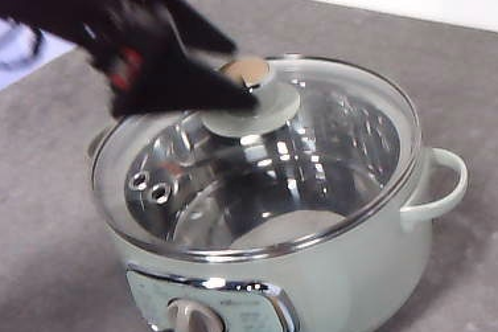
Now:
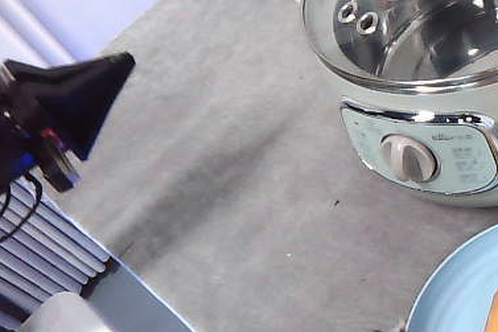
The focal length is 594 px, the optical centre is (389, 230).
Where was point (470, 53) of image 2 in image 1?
[264, 216]
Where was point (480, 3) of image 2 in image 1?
[272, 174]
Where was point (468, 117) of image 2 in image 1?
[256, 284]
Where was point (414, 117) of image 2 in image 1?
[203, 283]
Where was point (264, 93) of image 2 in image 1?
[42, 242]
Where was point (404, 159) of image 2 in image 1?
[191, 322]
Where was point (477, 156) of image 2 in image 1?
[264, 321]
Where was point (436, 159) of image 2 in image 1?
[224, 323]
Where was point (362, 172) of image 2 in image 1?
[146, 331]
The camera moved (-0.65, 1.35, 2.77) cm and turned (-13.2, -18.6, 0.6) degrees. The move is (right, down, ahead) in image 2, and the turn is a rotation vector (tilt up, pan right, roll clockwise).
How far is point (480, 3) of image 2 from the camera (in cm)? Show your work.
Match in image 1: (272, 174)
Lens distortion: small
Without the rotation = (272, 174) rotated by (13.2, 18.6, -0.6) degrees = (465, 31)
Parallax in y = 31 - 3 = 28 px
Pixels from centre = 31 - 230 = -199 px
Depth = (focal length * move down - pixels from centre * move ahead) / parallax = (594 * 1.35 - (-199) * 2.77) / 28 = (801.9 - (-551.23)) / 28 = 1353.13 / 28 = 48.3 cm
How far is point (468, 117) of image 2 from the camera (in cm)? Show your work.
Match in image 1: (256, 284)
Lens distortion: small
Without the rotation = (256, 284) rotated by (13.2, 18.6, -0.6) degrees = (452, 146)
Parallax in y = 146 - 117 = 29 px
Pixels from centre = 146 - 230 = -84 px
Depth = (focal length * move down - pixels from centre * move ahead) / parallax = (594 * 1.35 - (-84) * 2.77) / 29 = (801.9 - (-232.68)) / 29 = 1034.58 / 29 = 35.7 cm
